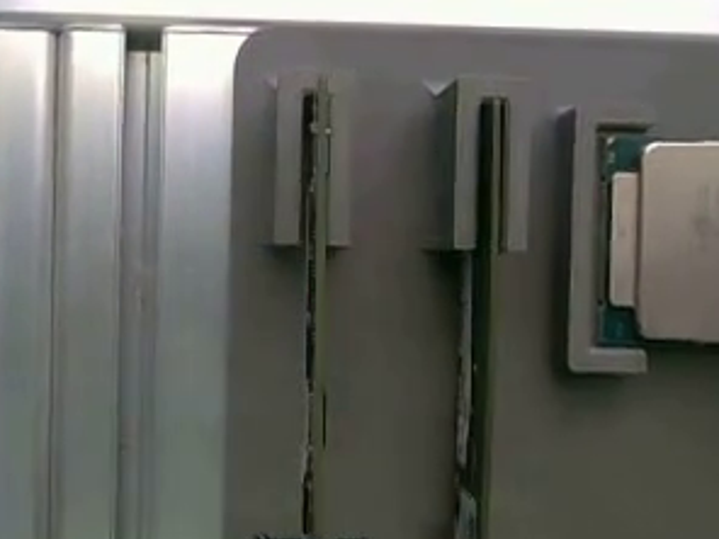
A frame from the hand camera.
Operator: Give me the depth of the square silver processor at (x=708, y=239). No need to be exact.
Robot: 21 centimeters
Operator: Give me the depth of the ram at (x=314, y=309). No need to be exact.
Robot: 21 centimeters
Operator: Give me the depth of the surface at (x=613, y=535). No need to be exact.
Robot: 22 centimeters
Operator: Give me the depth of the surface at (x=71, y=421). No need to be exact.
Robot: 22 centimeters
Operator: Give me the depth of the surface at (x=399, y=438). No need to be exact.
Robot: 22 centimeters
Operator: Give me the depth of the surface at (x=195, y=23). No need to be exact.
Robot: 22 centimeters
